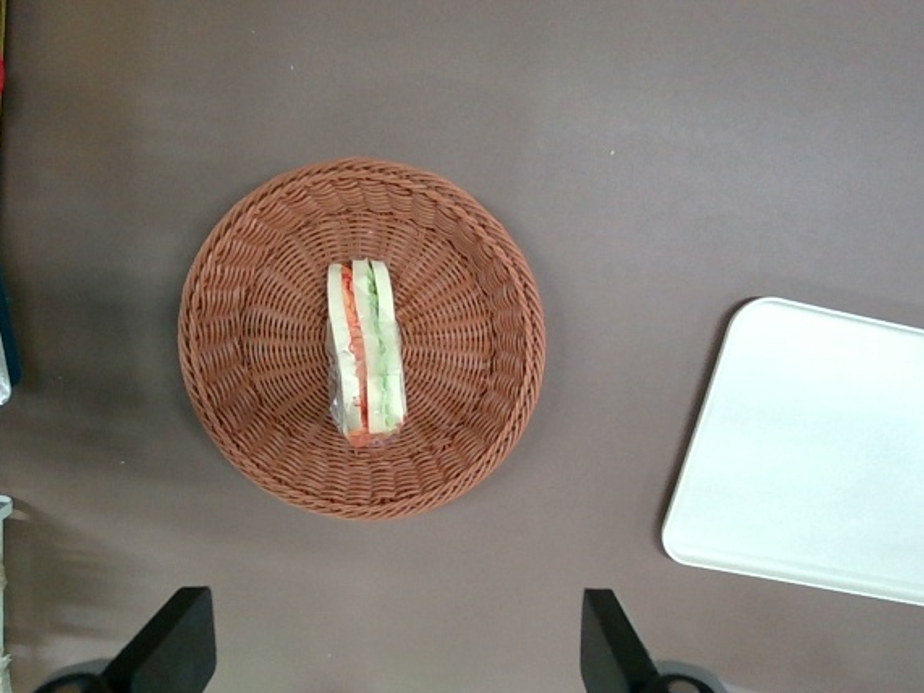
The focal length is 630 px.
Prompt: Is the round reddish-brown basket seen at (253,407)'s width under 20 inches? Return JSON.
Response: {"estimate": true}

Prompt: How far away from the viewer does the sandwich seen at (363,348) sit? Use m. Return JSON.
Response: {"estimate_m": 0.465}

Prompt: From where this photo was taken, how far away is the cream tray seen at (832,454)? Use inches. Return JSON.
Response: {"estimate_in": 23.2}

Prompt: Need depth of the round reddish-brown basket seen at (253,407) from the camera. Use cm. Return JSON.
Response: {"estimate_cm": 55.3}

